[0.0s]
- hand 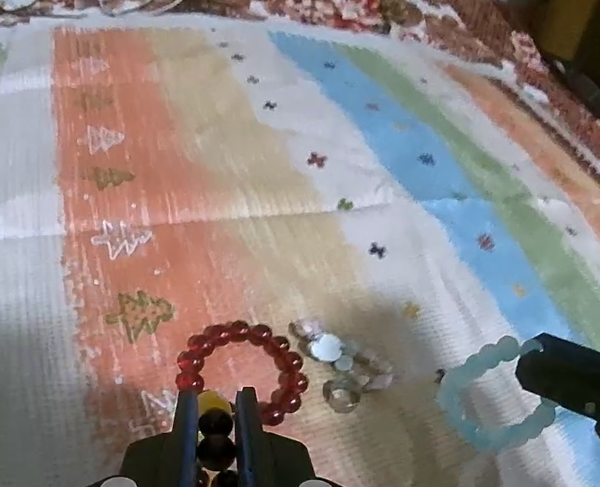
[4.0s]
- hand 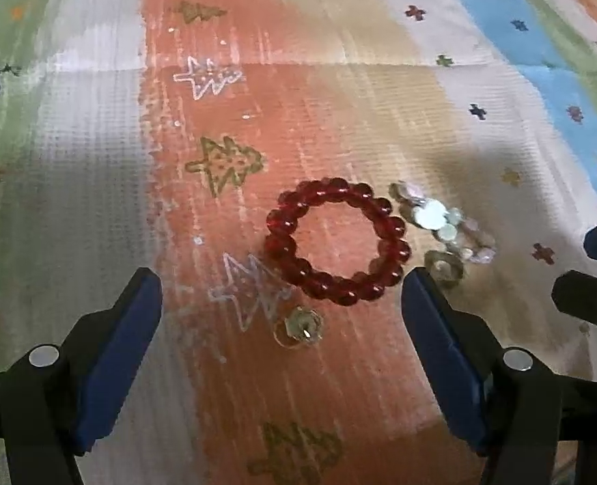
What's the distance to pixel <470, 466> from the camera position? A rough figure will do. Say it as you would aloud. eighteen centimetres
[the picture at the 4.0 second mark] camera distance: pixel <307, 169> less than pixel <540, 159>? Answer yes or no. yes
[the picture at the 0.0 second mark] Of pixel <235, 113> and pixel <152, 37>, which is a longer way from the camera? pixel <152, 37>
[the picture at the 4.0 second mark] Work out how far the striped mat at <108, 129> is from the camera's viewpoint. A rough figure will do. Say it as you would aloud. twenty-one centimetres
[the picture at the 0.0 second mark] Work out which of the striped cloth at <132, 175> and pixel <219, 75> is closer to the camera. the striped cloth at <132, 175>
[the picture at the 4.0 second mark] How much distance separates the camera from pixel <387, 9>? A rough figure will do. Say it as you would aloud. thirty-two centimetres
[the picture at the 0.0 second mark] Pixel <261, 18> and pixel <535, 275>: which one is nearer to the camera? pixel <535, 275>
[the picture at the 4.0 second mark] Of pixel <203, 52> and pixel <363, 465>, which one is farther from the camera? pixel <203, 52>
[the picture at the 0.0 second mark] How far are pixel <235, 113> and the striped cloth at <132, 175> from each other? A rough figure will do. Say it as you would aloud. fifteen centimetres
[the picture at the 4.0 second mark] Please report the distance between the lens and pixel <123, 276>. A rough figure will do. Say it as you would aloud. eighteen centimetres
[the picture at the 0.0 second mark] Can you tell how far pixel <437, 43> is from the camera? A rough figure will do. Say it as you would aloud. ninety-two centimetres
